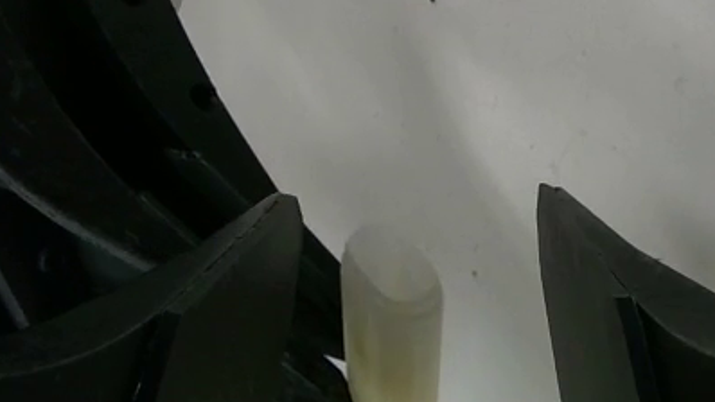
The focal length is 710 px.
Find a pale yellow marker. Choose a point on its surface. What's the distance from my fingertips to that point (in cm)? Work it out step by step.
Where the fingertips would meet: pixel (418, 204), depth ≈ 14.9 cm
Pale yellow marker: pixel (390, 286), depth ≈ 14.1 cm
Ahead = object depth - fingertip depth = 14.1 - 14.9 = -0.8 cm
Right of the fingertips ≈ -0.5 cm
Down from the fingertips ≈ 1.5 cm
Total distance = sqrt(ahead^2 + right^2 + down^2) = sqrt((-0.8)^2 + (-0.5)^2 + 1.5^2) = 1.8 cm
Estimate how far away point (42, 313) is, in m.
0.17
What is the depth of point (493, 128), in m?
0.30
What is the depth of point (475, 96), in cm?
31.3
